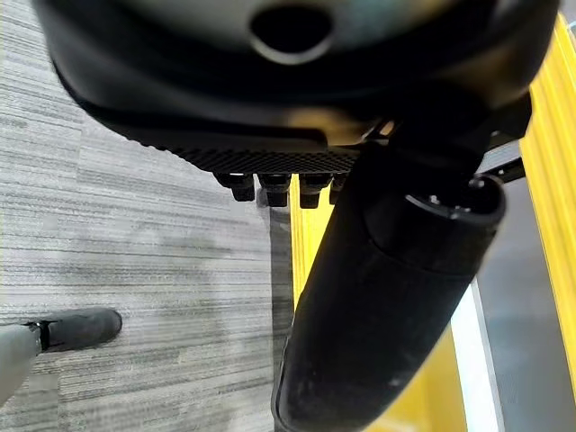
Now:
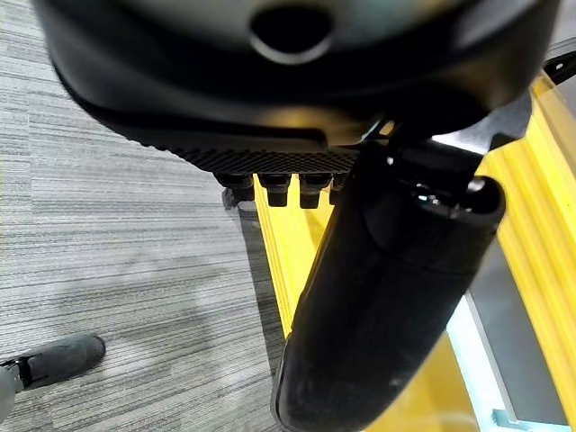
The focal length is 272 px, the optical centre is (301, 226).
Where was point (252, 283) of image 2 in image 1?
[270, 285]
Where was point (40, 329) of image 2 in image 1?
[63, 295]
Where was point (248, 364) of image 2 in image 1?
[253, 366]
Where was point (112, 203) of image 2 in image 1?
[152, 184]
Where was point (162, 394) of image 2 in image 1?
[166, 380]
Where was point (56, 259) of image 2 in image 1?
[91, 229]
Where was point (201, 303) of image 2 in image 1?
[218, 297]
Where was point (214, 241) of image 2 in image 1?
[241, 237]
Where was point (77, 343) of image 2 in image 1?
[96, 315]
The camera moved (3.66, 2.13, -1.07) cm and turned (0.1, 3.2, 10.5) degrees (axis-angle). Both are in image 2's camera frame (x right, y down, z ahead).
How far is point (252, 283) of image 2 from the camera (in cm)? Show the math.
Same point in image 1: (270, 285)
Lens distortion: small
Corrected for the turn = (270, 285) rotated by (-0.1, -3.2, -10.5) degrees = (266, 292)
Shift in x = 266 - 252 = 14 px
Pixels from centre = 266 - 301 = -35 px
Depth = (focal length * move right - pixels from centre * move ahead) / shift = (272 * 3.66 - (-35) * (-1.07)) / 14 = (995.52 - 37.45) / 14 = 958.07 / 14 = 68.4 cm
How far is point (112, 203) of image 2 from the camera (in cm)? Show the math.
Same point in image 1: (152, 184)
Lens distortion: small
Corrected for the turn = (152, 184) rotated by (-0.1, -3.2, -10.5) degrees = (126, 213)
Shift in x = 126 - 112 = 14 px
Pixels from centre = 126 - 301 = -175 px
Depth = (focal length * move right - pixels from centre * move ahead) / shift = (272 * 3.66 - (-175) * (-1.07)) / 14 = (995.52 - 187.25) / 14 = 808.27 / 14 = 57.7 cm
